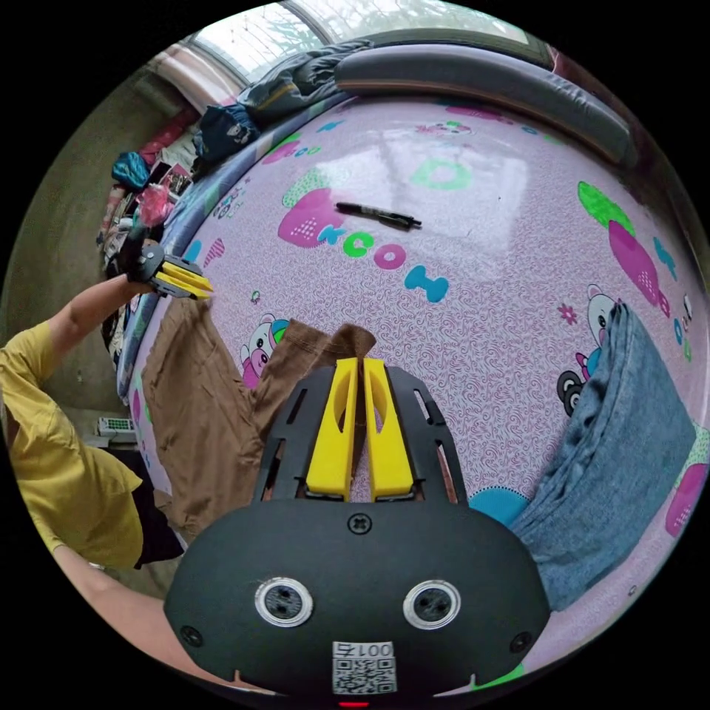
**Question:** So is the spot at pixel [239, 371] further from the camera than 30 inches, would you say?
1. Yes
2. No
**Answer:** 2.

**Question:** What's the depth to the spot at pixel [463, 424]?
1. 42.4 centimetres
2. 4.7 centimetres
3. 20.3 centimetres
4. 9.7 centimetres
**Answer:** 3.

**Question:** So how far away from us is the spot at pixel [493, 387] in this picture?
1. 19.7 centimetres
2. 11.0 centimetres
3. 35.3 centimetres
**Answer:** 1.

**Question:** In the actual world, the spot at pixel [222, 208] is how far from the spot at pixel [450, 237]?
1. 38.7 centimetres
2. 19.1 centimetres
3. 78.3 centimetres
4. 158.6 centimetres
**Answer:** 3.

